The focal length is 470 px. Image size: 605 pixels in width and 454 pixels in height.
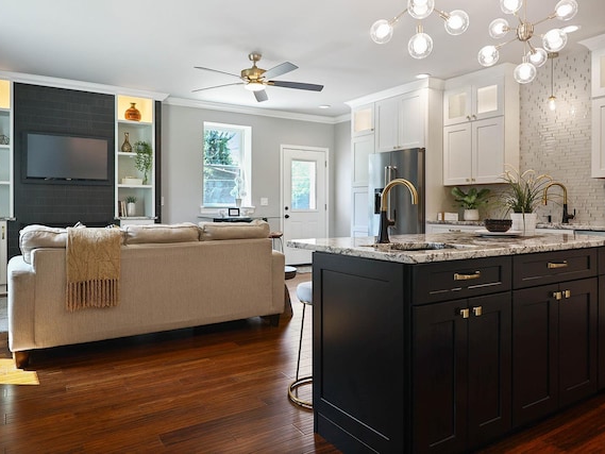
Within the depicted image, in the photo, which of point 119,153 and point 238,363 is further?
point 119,153

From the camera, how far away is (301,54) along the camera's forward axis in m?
4.95

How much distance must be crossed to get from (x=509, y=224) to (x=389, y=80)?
3.58 metres

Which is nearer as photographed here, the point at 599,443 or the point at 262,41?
the point at 599,443

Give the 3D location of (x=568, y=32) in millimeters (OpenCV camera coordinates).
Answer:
(2408, -1764, 4309)

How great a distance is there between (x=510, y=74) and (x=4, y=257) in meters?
6.24

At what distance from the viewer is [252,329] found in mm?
3960

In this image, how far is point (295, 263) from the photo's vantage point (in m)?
8.16

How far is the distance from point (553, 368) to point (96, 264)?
2732 mm

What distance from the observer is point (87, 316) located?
3149 mm

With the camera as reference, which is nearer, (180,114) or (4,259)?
(4,259)

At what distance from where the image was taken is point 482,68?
5462 mm

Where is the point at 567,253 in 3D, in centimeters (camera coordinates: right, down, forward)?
(125, 13, 224)

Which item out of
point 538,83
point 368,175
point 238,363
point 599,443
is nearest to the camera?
point 599,443

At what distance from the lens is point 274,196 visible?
309 inches

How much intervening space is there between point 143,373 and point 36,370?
0.68 m

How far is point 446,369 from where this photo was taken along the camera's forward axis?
1769mm

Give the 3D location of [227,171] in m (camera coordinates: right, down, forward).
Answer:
(-1.22, -0.89, 7.52)

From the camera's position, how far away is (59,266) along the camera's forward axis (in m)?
3.00

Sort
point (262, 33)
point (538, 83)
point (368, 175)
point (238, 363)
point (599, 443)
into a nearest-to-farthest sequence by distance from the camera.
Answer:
1. point (599, 443)
2. point (238, 363)
3. point (262, 33)
4. point (538, 83)
5. point (368, 175)

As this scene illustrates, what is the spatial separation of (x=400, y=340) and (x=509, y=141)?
4.40m

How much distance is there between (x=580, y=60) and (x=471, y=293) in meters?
4.32

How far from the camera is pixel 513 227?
9.53 feet
